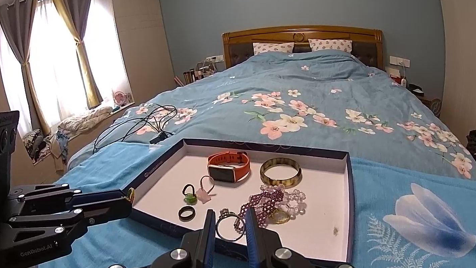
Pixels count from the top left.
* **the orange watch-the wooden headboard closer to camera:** The orange watch.
